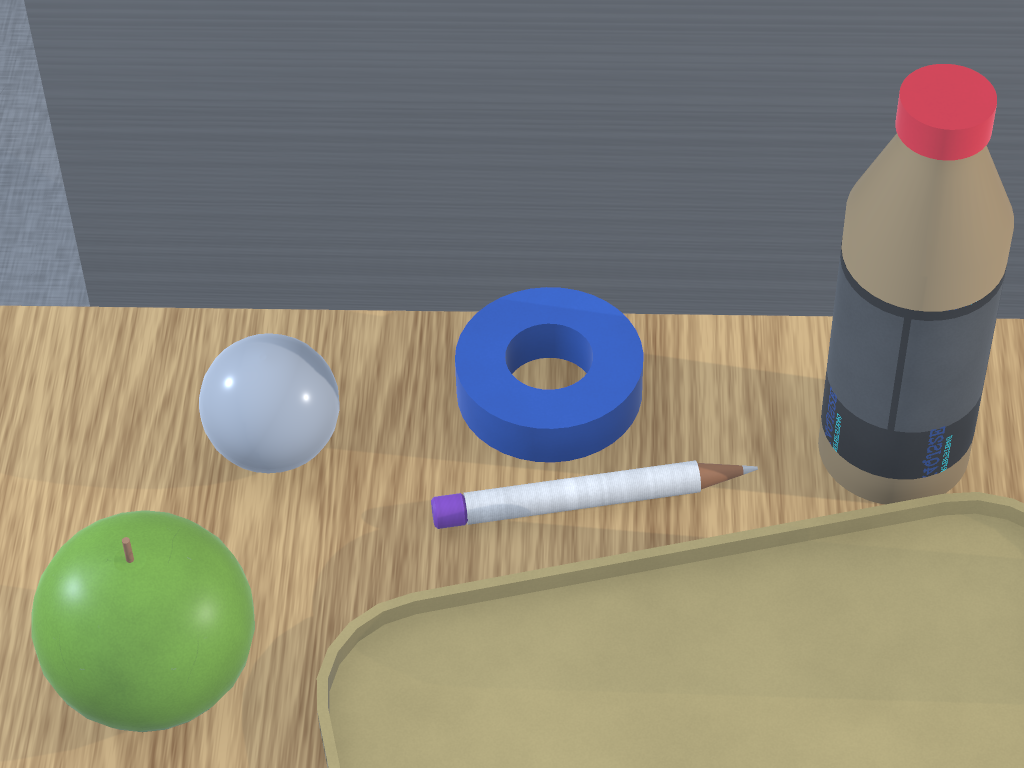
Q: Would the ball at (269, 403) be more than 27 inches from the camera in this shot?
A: yes
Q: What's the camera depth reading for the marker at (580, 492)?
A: ~34.4 inches
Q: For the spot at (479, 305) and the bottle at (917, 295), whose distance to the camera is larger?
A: the spot at (479, 305)
